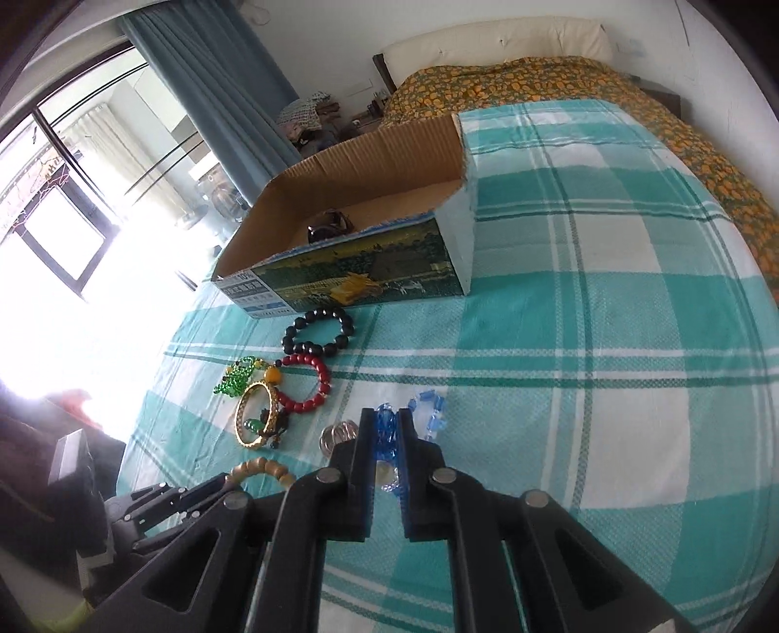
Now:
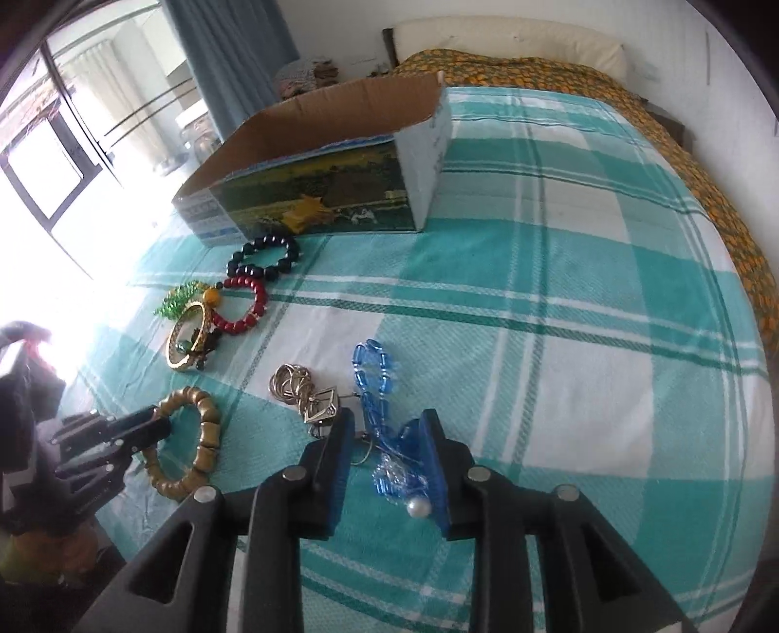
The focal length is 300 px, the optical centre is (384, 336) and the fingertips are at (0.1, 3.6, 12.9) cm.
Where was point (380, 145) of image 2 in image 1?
[422, 224]
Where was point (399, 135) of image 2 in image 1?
[439, 211]
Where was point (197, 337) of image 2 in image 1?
[268, 418]
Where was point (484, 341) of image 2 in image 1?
[540, 403]
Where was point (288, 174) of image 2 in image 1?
[332, 255]
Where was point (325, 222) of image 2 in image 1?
[374, 295]
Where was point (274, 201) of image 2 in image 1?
[320, 279]
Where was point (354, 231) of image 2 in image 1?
[403, 299]
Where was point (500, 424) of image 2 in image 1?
[559, 483]
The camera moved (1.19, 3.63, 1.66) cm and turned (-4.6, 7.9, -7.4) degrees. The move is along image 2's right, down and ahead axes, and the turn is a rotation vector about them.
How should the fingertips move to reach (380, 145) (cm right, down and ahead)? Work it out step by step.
In image 1: (422, 224)
Lens distortion: too large to triangulate
Estimated depth ≈ 16.3 cm
Right of the camera ≈ -0.2 cm
Down from the camera ≈ -12.2 cm
From the fingertips = (right, down, depth) - fingertips = (-0.2, -12.2, 16.3) - (0.1, 3.6, 12.9) = (-0.3, -15.8, 3.4) cm
Is that point where the fingertips would close? no
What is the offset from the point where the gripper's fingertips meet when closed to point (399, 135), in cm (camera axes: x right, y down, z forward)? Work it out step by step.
In image 1: (439, 211)
Lens distortion: too large to triangulate
Estimated depth ≈ 15.8 cm
Right of the camera ≈ 1.0 cm
Down from the camera ≈ -12.7 cm
From the fingertips = (right, down, depth) - fingertips = (1.0, -12.7, 15.8) - (0.1, 3.6, 12.9) = (0.9, -16.3, 2.9) cm
Is that point where the fingertips would close? no
